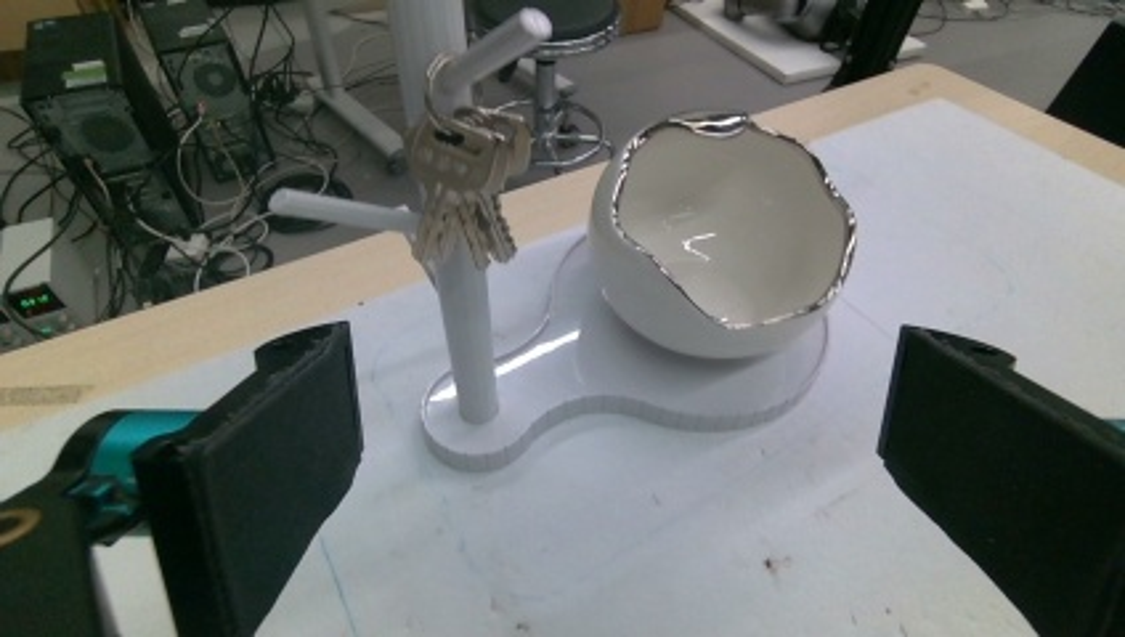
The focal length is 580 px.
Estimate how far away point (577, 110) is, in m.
1.568
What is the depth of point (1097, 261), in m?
0.416
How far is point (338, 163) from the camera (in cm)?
159.6
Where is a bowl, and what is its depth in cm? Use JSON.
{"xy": [720, 232], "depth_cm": 35.2}
